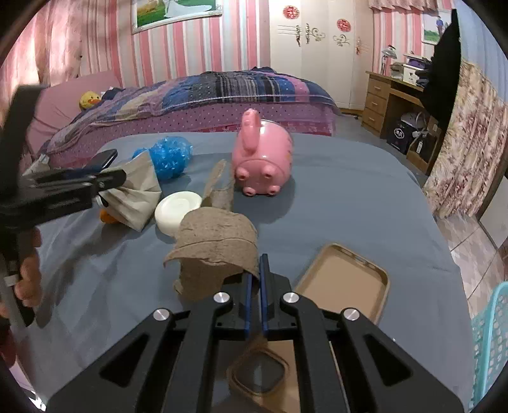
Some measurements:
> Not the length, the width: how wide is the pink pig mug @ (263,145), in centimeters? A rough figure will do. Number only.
7
